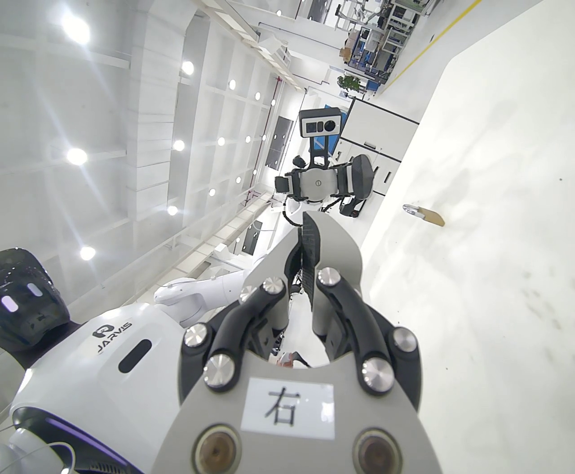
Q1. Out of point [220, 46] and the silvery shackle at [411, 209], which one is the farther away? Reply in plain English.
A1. Point [220, 46] lies farther out.

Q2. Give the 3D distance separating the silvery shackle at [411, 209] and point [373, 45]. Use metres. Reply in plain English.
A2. About 6.14m apart.

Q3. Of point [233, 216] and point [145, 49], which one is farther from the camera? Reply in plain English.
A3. Probably point [233, 216].

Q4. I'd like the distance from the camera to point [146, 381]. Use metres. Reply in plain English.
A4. 0.35m or so.

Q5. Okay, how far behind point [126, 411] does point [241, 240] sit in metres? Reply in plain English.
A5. Point [241, 240] is 5.89m farther back.

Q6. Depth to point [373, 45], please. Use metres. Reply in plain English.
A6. I'd estimate 4.56m.

